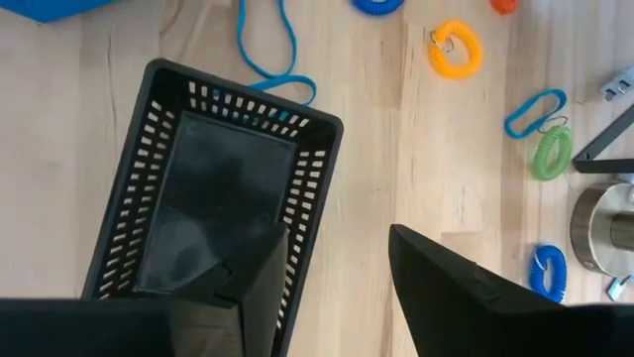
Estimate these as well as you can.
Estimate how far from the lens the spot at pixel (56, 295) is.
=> 20 cm
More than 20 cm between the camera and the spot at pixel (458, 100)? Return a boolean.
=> true
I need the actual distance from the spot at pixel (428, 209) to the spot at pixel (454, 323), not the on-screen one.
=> 22 cm
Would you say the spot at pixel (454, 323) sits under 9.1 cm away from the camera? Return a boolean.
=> true
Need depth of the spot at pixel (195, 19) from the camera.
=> 22 cm
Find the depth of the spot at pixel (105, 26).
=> 21 cm
